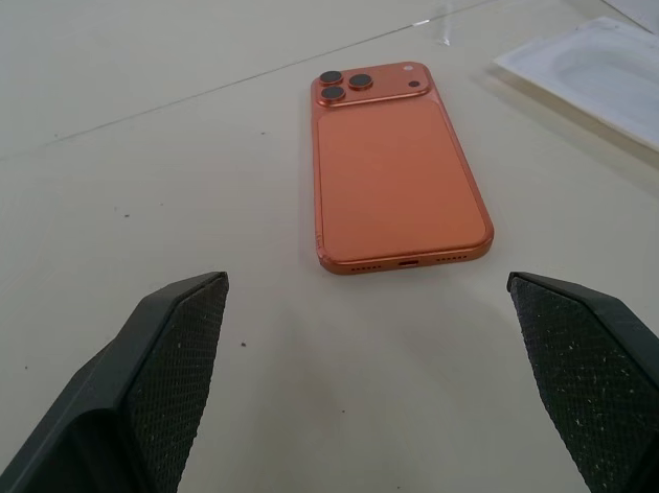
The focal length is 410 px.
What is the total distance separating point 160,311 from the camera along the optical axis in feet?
0.235

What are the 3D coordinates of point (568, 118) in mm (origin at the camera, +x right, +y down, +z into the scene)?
(129, -69, 220)

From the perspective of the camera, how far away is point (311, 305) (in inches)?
6.44

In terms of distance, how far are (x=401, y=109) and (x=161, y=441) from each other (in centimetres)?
21.5

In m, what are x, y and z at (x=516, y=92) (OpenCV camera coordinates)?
(0.110, -0.091, 0.242)

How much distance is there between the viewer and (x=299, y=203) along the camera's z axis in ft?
0.672

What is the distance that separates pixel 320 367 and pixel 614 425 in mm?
93

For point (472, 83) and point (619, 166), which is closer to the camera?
point (619, 166)

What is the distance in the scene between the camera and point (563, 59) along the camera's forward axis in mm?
257

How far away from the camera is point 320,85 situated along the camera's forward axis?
0.262 meters

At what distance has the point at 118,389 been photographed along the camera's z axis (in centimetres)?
5.7

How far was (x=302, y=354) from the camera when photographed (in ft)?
0.480

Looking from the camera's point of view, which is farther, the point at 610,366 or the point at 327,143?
the point at 327,143

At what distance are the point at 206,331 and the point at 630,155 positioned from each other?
0.697 feet

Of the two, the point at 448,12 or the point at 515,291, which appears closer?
the point at 515,291

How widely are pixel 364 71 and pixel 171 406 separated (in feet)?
0.814

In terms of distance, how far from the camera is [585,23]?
0.283m
